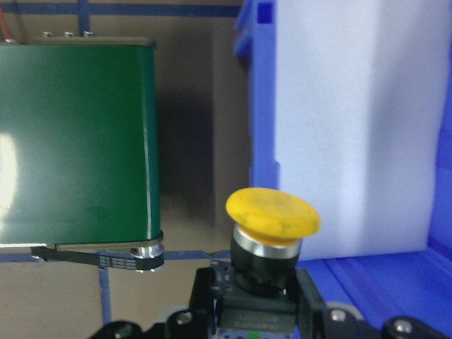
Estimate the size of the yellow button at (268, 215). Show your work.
True size: about 4.2 cm
Endpoints: (226, 202), (316, 230)
Size in the image = sqrt((316 - 226)^2 + (230 - 202)^2) = 94 px
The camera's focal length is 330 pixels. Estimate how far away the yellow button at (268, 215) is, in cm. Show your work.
Distance = focal length * true size / size in the image = 330 * 4.2 / 94 = 14.7 cm
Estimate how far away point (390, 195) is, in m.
0.310
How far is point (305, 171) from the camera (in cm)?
30.1
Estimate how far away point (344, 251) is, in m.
0.320
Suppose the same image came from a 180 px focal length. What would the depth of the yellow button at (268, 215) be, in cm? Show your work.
Distance = focal length * true size / size in the image = 180 * 4.2 / 94 = 8.0 cm
